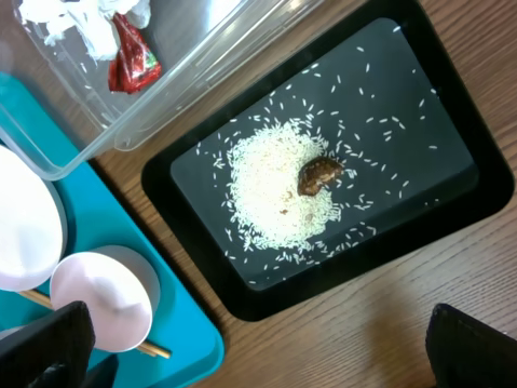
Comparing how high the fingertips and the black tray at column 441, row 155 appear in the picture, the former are lower.
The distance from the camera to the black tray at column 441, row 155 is 11.8 inches.
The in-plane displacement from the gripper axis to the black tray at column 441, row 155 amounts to 6.2 inches to the right and 0.9 inches down.
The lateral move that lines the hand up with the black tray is 6.2 inches to the right.
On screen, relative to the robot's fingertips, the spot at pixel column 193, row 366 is lower.
